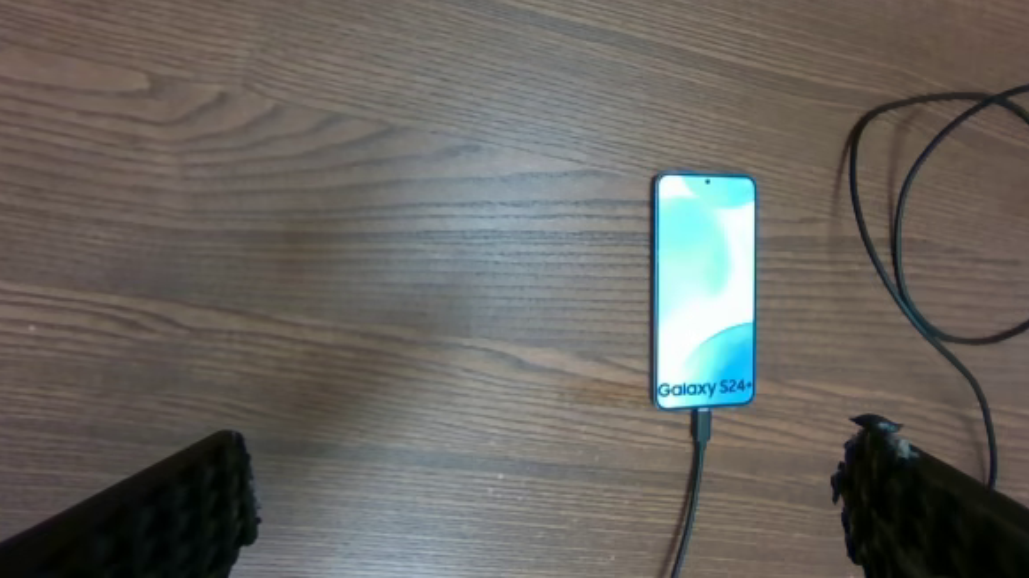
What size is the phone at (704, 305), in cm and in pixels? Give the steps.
Real size ≈ 15.7 cm
Edge pixels: (704, 174), (704, 406)
Size in the image = 406 - 174 = 232 px
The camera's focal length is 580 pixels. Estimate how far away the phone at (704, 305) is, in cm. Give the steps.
Depth = focal length * real size / size in the image = 580 * 15.7 / 232 = 39.2 cm
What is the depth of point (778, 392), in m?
0.413
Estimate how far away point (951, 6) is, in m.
0.445
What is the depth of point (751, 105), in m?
0.404
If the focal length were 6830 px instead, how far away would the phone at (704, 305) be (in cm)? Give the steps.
Depth = focal length * real size / size in the image = 6830 * 15.7 / 232 = 462.2 cm
